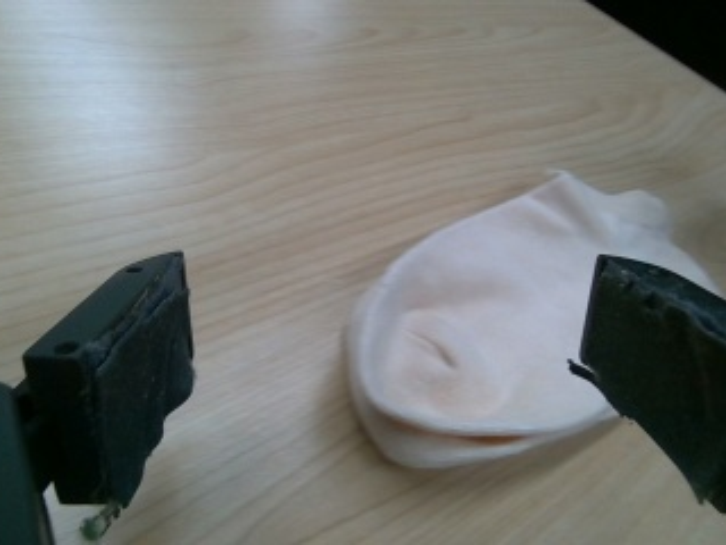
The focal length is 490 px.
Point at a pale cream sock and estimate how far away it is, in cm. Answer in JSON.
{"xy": [470, 393], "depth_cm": 14.7}
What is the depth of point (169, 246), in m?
0.160
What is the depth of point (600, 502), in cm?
14.4
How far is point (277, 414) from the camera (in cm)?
13.4
